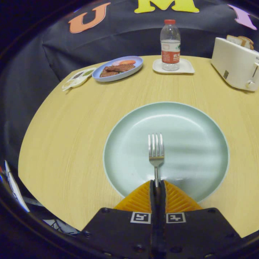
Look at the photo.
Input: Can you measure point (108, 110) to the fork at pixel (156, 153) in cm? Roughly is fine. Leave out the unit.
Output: 17
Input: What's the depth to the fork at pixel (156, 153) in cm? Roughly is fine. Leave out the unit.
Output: 18
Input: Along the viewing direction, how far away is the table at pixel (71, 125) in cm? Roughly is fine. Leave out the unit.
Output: 29
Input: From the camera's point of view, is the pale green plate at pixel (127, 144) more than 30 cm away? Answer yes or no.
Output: No
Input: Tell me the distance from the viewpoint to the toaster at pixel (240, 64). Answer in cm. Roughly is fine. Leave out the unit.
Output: 14
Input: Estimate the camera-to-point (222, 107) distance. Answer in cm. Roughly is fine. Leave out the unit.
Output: 20
